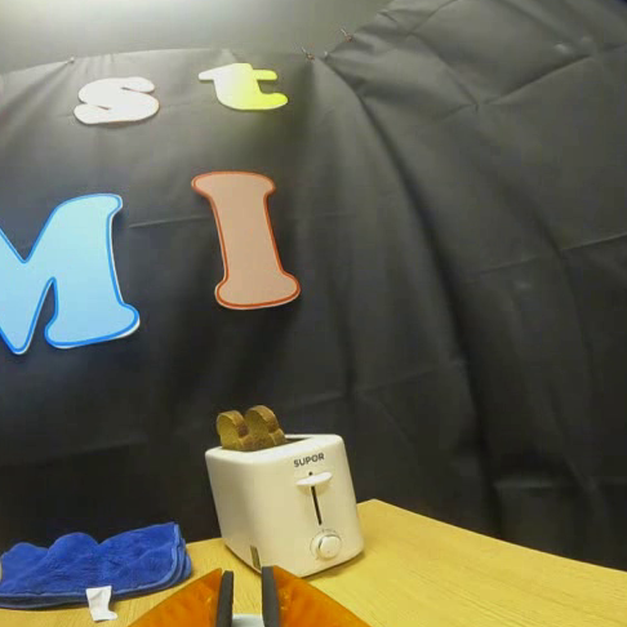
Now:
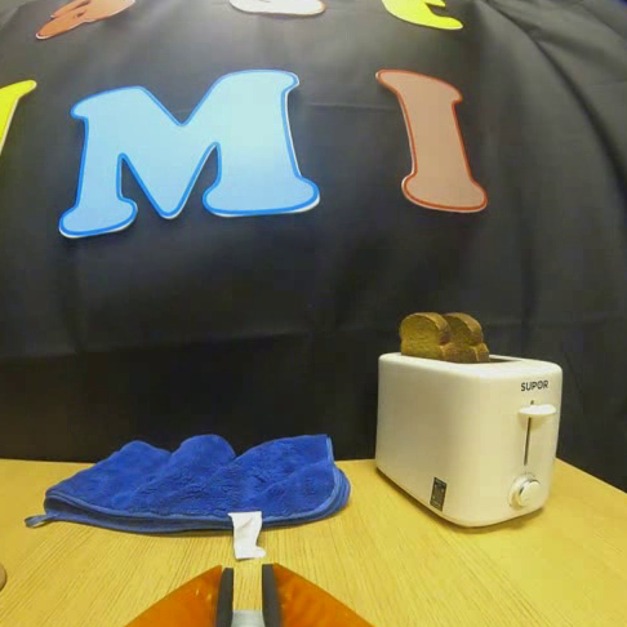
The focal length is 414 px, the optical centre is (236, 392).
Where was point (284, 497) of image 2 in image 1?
[132, 574]
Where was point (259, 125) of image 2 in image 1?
[88, 257]
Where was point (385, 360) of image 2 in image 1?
[208, 455]
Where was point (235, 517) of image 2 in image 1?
[89, 592]
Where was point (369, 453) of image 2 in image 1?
[217, 532]
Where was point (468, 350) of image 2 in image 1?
[267, 437]
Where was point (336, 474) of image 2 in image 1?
[175, 552]
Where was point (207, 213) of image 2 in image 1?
[49, 346]
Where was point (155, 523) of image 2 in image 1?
[33, 600]
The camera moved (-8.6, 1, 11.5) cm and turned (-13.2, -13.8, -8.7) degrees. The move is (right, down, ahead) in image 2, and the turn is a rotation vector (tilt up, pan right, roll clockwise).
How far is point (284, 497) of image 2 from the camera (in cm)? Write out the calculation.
Match in image 1: (132, 574)
Lens distortion: too large to triangulate
Depth by eye ≈ 39.4 cm
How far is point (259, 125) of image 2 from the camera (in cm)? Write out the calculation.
Match in image 1: (88, 257)
Lens distortion: too large to triangulate
Depth by eye ≈ 52.0 cm
